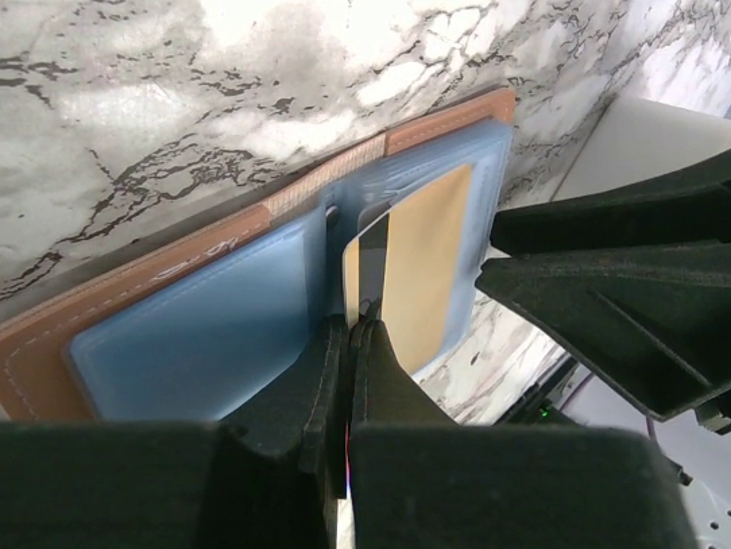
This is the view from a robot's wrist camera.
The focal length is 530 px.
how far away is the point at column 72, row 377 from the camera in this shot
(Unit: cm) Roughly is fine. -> 10 centimeters
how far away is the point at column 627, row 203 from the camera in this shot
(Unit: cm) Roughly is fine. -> 18 centimeters
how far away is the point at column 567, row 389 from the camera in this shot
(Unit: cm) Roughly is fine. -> 62 centimeters
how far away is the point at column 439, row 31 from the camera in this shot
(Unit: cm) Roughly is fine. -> 14 centimeters
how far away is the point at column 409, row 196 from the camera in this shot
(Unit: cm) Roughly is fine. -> 14 centimeters
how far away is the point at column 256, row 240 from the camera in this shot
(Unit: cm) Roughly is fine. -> 11 centimeters
